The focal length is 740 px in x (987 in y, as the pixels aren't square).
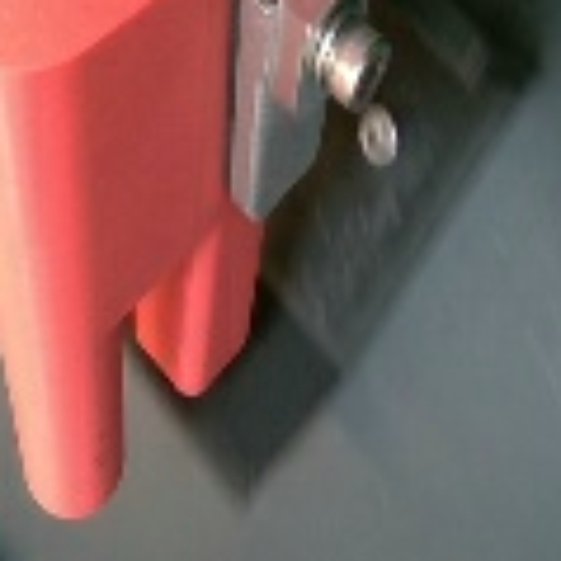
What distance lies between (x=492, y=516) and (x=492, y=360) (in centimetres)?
3.2

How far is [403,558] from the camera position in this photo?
216 millimetres

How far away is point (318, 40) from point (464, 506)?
127 millimetres

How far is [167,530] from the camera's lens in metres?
0.25

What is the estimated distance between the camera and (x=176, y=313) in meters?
0.17

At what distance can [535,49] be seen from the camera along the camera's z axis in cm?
18.8

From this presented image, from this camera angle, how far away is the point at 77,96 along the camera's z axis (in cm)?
10.0

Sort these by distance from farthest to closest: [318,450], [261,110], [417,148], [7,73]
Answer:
1. [318,450]
2. [417,148]
3. [261,110]
4. [7,73]

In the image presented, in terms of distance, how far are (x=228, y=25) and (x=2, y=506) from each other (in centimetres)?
21.3

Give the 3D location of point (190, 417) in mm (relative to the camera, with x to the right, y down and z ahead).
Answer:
(-24, 27, 196)

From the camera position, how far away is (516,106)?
190mm

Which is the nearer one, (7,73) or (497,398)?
(7,73)

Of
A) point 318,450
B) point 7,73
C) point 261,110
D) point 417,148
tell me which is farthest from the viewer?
point 318,450

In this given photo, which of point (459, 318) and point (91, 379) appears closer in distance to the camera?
point (91, 379)

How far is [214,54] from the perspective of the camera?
0.393 ft

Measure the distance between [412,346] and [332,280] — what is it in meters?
0.03

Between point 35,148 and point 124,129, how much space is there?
0.049 ft

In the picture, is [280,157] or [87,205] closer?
[87,205]

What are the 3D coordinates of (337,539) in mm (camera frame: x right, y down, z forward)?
(16, 58, 223)

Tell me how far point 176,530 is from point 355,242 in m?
0.10

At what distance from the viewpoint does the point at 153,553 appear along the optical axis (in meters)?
0.25

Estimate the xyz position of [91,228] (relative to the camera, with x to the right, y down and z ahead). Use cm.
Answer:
(-3.0, -0.6, 11.5)

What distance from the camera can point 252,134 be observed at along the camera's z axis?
131mm
